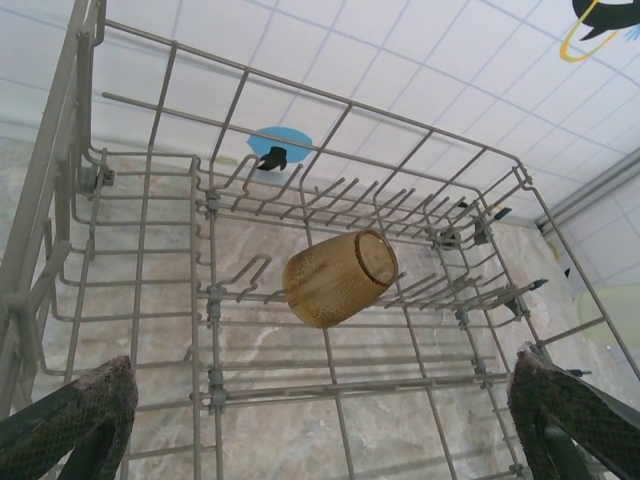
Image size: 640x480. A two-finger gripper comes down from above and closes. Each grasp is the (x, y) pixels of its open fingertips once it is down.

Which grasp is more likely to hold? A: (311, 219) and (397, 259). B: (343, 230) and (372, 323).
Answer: B

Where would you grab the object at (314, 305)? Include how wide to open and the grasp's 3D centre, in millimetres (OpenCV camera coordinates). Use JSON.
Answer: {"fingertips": [[305, 245], [396, 287]], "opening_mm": 89, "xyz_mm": [29, 21, 331]}

